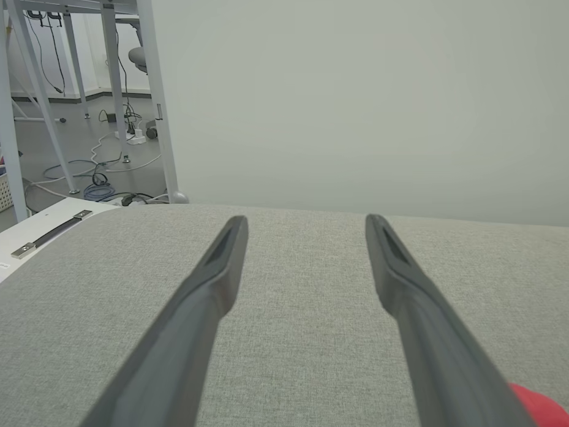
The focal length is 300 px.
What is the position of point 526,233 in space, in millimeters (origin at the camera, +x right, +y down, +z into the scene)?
(362, 30, 430)

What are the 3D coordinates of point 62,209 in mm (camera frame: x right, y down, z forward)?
(-596, -10, 803)

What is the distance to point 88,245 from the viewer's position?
0.382 meters

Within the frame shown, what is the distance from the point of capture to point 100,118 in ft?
7.333

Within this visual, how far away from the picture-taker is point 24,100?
252.8 cm

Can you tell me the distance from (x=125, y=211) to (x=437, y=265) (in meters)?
0.446

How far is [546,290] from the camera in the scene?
1.015 feet

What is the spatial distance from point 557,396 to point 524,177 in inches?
21.80

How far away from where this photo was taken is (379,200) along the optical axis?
0.690 meters

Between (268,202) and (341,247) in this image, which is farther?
(268,202)

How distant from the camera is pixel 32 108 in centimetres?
238.4

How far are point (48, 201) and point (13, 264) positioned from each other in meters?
0.701

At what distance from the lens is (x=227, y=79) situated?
1.936 feet

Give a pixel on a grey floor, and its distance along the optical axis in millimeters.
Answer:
[86,142], 1807 millimeters

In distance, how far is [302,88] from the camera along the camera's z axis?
0.580m

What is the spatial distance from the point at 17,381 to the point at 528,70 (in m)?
0.809

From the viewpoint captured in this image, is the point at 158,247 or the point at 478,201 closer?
the point at 158,247

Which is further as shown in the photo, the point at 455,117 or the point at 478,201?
the point at 478,201
